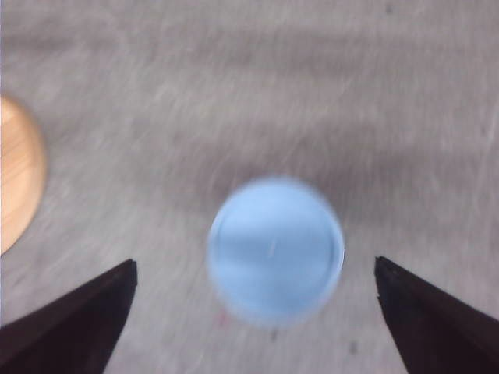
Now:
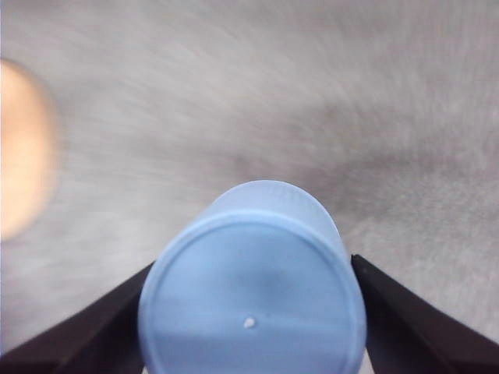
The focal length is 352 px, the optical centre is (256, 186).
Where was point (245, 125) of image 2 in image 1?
[230, 158]
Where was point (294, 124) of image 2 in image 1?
[275, 157]
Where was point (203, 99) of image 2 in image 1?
[191, 134]
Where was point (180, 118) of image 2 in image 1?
[169, 151]
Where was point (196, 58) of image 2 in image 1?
[184, 98]
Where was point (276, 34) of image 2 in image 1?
[257, 78]
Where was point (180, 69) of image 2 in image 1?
[169, 107]
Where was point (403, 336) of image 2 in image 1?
on the gripper
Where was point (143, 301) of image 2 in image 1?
moved
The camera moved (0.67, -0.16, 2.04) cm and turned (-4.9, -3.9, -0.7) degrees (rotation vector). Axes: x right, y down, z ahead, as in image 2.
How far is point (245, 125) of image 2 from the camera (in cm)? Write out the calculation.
Same point in image 1: (230, 158)
Lens distortion: small
With the camera's turn undone = (230, 158) rotated by (4.9, 3.9, 0.7) degrees = (254, 127)
Shift in x = 254 - 245 = 9 px, too small to triangulate
Depth by eye: about 25.2 cm
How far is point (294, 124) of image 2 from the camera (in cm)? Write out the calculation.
Same point in image 1: (275, 157)
Lens distortion: small
With the camera's turn undone = (275, 157) rotated by (4.9, 3.9, 0.7) degrees = (300, 127)
Shift in x = 300 - 294 = 6 px, too small to triangulate
Depth by eye: about 24.6 cm
